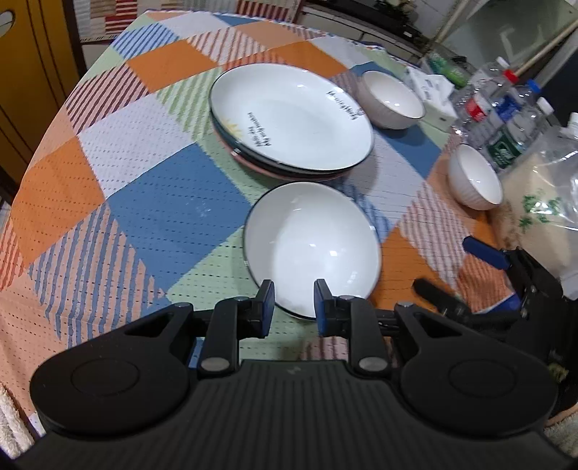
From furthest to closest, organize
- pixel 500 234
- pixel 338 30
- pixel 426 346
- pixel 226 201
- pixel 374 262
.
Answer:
pixel 338 30 > pixel 500 234 > pixel 226 201 > pixel 374 262 > pixel 426 346

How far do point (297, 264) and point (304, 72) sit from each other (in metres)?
0.28

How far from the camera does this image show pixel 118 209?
0.23m

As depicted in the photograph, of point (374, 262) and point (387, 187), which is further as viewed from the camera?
point (387, 187)

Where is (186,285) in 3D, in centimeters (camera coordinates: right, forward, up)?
(-9.6, 22.8, -5.6)

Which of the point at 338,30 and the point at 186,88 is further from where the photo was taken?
the point at 338,30

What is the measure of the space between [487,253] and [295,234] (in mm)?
197

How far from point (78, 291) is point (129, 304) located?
5.8 centimetres

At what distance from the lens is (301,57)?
1.494 feet

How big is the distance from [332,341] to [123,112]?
376 mm

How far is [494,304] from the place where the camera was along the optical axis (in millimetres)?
325

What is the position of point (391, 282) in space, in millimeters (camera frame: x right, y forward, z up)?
(113, 290, -68)

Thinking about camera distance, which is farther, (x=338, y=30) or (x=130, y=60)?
(x=338, y=30)

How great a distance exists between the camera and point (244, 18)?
0.49m

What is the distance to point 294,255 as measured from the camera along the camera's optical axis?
0.24 metres

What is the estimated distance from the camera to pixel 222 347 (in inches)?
2.70

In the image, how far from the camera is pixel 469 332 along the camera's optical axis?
0.218ft

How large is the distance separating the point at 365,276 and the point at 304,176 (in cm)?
11.2

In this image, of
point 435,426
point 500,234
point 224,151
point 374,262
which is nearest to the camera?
point 435,426

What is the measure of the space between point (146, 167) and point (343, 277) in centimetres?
23.8

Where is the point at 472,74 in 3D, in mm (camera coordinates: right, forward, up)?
(441, 475, 364)

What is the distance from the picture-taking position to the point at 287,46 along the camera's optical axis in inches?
18.33

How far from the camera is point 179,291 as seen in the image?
223 millimetres
